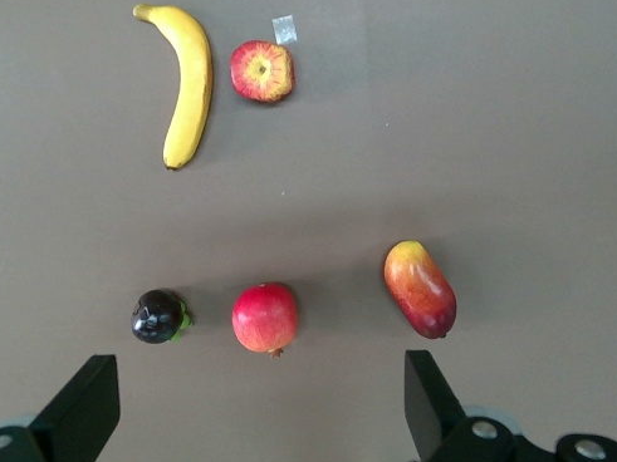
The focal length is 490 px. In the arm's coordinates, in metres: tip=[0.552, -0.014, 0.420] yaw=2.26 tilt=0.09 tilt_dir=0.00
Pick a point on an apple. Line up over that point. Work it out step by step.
Apple: at (262, 70)
Spot straight below the gripper: (307, 176)
Offset right in the picture ~ -0.044 m
Offset up in the picture ~ 0.122 m
Picture right, in the arm's axes = (cos(yaw), sin(yaw)) = (cos(2.26), sin(2.26)) = (-0.636, 0.772)
Picture up, in the arm's axes = (-sin(yaw), cos(yaw)) = (-0.772, -0.636)
Move = offset right * picture right + offset up * picture up = -0.044 * (-0.636, 0.772) + 0.122 * (-0.772, -0.636) = (-0.066, -0.112) m
New position = tip + move = (0.552, -0.014) + (-0.066, -0.112) = (0.486, -0.126) m
Length of the move = sqrt((-0.066)**2 + (-0.112)**2) = 0.130 m
Lined up before moving (within 0.02 m)? 0.130 >= 0.02, so no
